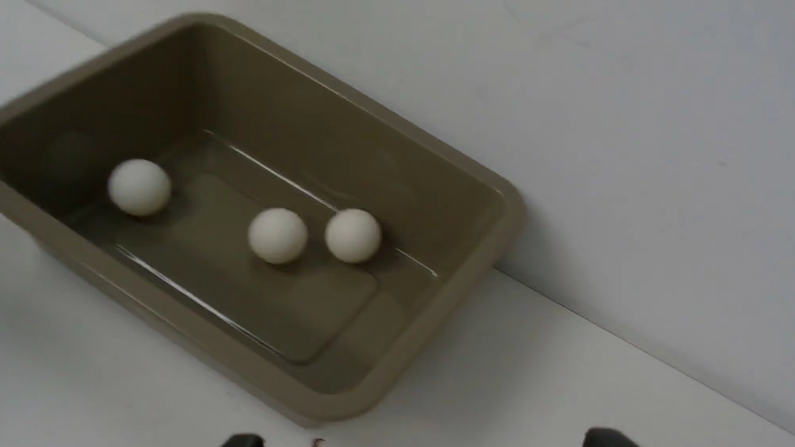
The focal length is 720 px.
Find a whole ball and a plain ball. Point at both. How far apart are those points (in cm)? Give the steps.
Whole ball: at (279, 234), depth ≈ 49.9 cm
Plain ball: at (138, 179), depth ≈ 49.8 cm
Offset across the image ≈ 10.4 cm
Depth offset = 49.9 − 49.8 = 0.1 cm
Straight-line distance = √(offset across the image² + depth offset²) = √(10.4² + 0.1²) = 10.4 cm
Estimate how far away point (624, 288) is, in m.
0.534
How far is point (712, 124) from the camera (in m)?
0.420
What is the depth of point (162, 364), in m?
0.464
